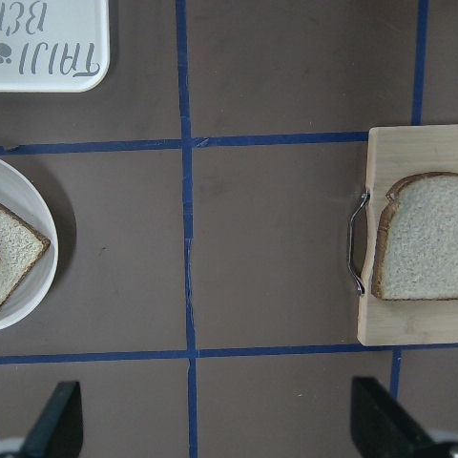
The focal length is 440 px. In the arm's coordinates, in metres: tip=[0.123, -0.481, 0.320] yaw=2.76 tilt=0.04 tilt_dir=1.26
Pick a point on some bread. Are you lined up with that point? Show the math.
Bread: at (431, 219)
Spot straight below the gripper: (191, 236)
Gap right in the picture ≈ 0.246 m
Gap up in the picture ≈ 0.015 m
Picture right, in the arm's axes = (cos(yaw), sin(yaw)) = (cos(2.76), sin(2.76)) = (-0.928, 0.372)
Picture up, in the arm's axes = (-sin(yaw), cos(yaw)) = (-0.372, -0.928)
Move = gap right · picture right + gap up · picture up = 0.246 · (-0.928, 0.372) + 0.015 · (-0.372, -0.928) = (-0.234, 0.078) m
Goal = tip + move = (0.123, -0.481) + (-0.234, 0.078) = (-0.111, -0.403) m
Distance to move = √((-0.234)² + 0.078²) = 0.247 m
Lined up (within 0.02 m)? 0.247 ≥ 0.02, so no
